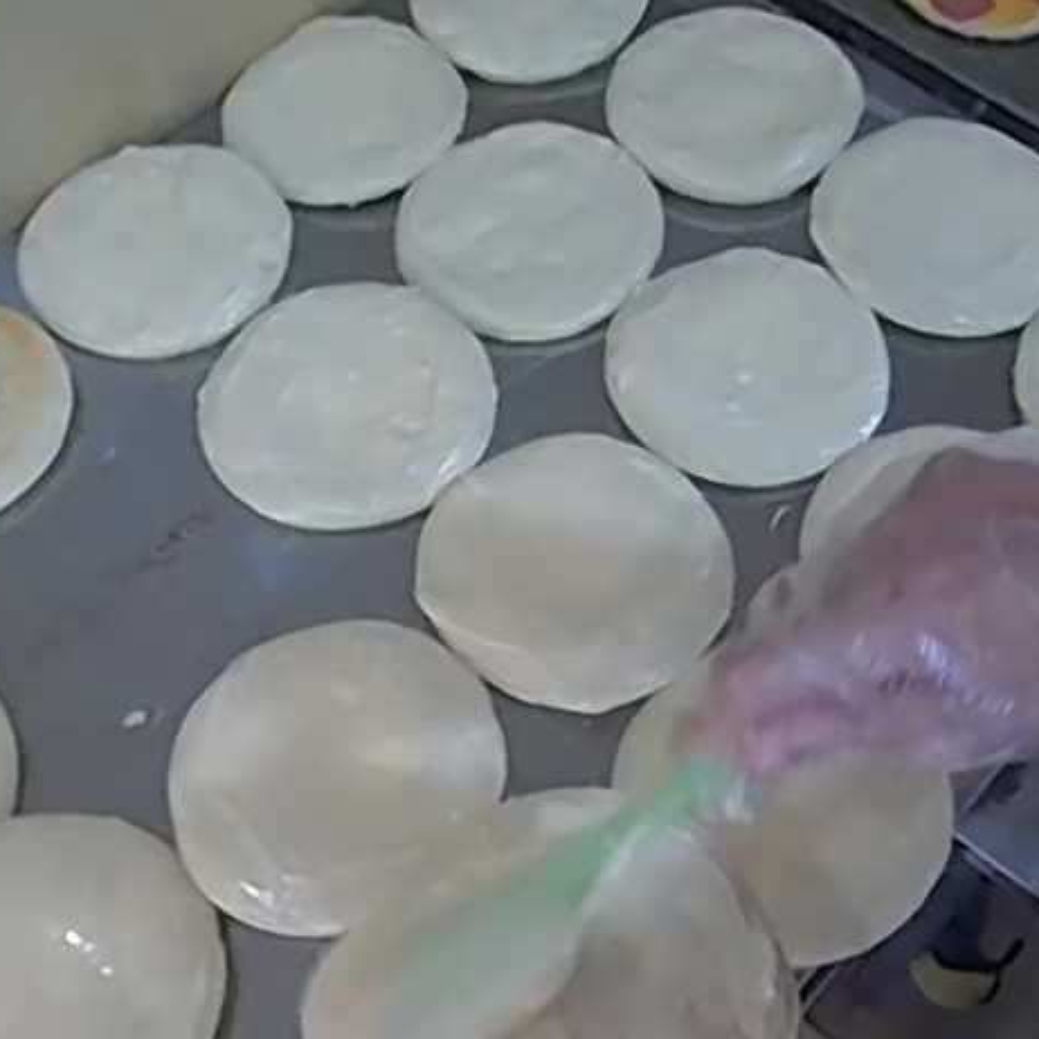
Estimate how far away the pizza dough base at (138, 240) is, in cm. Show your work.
Opposite edges: (15, 254), (291, 253)
Actual size ~ 15.6 cm
Size in the image = sqrt((291 - 15)**2 + (254 - 253)**2) = 276 px
Focal length ~ 1300 px
Depth = focal length * actual size / size in the image = 1300 * 15.6 / 276 = 73.5 cm
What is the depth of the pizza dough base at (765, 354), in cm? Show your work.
Opposite edges: (604, 369), (889, 369)
Actual size ~ 15.2 cm
Size in the image = 889 - 604 = 285 px
Depth = focal length * actual size / size in the image = 1300 * 15.2 / 285 = 69.3 cm
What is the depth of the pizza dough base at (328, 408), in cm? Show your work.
Opposite edges: (196, 408), (497, 408)
Actual size ~ 15.8 cm
Size in the image = 497 - 196 = 301 px
Depth = focal length * actual size / size in the image = 1300 * 15.8 / 301 = 68.2 cm
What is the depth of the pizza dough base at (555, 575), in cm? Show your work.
Opposite edges: (414, 575), (735, 575)
Actual size ~ 15.6 cm
Size in the image = 735 - 414 = 321 px
Depth = focal length * actual size / size in the image = 1300 * 15.6 / 321 = 63.2 cm
